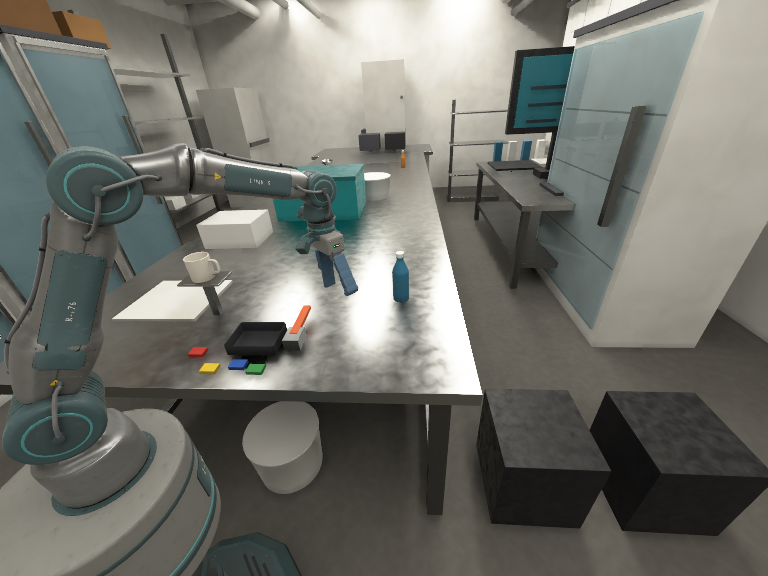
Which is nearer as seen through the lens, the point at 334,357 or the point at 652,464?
the point at 334,357

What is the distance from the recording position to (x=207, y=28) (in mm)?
5644

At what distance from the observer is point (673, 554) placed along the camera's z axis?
1.299m

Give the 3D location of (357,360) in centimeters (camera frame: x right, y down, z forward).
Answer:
(-8.9, 24.5, 107.7)

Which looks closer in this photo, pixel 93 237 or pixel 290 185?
pixel 93 237

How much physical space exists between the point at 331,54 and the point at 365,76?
1.008 meters

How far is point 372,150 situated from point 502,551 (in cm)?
555.2

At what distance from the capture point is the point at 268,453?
1470 millimetres

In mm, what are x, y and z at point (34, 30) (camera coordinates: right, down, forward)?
(-2685, -1978, 2451)

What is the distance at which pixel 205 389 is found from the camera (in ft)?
3.293

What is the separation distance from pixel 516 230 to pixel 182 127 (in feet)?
18.438

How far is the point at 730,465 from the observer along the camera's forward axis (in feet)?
3.818

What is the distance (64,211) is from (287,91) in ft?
22.356

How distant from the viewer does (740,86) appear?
151.6cm

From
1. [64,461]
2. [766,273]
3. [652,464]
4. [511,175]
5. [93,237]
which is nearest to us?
[93,237]

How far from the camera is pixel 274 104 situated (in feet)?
20.270

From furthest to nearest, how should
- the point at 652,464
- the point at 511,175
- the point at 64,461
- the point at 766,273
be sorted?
1. the point at 511,175
2. the point at 766,273
3. the point at 652,464
4. the point at 64,461

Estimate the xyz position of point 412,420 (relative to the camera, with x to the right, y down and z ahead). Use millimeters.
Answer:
(170, 789, 1901)

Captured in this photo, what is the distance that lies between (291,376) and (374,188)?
2.042 meters

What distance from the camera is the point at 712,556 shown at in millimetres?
1287

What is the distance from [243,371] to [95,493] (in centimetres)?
49.2

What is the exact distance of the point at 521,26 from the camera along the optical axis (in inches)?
209.80

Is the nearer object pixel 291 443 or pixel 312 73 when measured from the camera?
pixel 291 443
